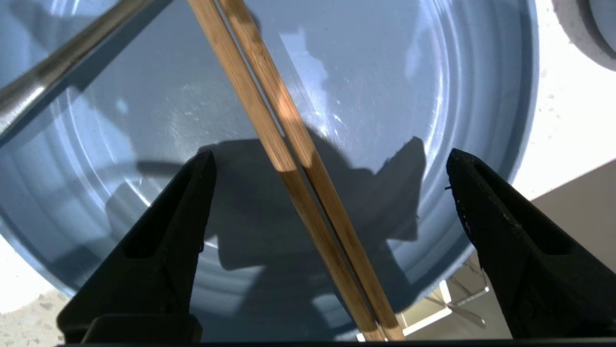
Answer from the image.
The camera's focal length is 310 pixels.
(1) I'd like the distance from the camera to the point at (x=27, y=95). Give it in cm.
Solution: It's roughly 11.9 cm from the lens.
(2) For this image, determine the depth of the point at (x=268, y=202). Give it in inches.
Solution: It's 5.9 in away.
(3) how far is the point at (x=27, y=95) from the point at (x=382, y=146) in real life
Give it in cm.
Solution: 15.1 cm
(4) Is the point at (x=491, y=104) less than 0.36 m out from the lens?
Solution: Yes
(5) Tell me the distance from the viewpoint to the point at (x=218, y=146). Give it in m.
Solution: It's about 0.146 m away.
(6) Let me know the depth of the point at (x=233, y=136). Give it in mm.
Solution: Approximately 147 mm.
